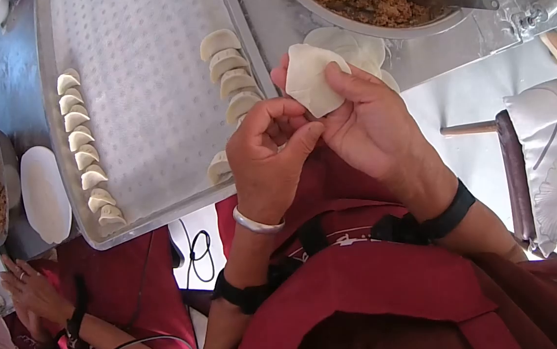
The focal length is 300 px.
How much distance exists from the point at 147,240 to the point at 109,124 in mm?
280

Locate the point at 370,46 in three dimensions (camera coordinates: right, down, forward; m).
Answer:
(0.121, -0.171, 0.364)

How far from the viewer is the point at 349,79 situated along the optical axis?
25.3 centimetres

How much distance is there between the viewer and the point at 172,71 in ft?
1.351

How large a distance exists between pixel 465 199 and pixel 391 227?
8.1 centimetres

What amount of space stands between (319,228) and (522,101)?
1.718 feet

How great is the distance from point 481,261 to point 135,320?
628 mm

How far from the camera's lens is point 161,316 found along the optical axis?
558mm

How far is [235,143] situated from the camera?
10.59 inches

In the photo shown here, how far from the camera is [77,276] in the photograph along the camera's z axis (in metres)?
0.585

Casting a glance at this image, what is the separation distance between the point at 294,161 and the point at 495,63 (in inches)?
41.61

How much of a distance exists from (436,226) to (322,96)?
0.171 meters

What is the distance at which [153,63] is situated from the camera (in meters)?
0.416

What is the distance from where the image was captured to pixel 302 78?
26.0 centimetres

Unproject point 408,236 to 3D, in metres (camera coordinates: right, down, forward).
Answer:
(0.129, 0.066, 0.283)

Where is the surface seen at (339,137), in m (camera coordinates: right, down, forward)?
(0.057, -0.034, 0.279)

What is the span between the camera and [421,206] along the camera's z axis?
0.261 meters

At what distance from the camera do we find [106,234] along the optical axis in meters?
0.457
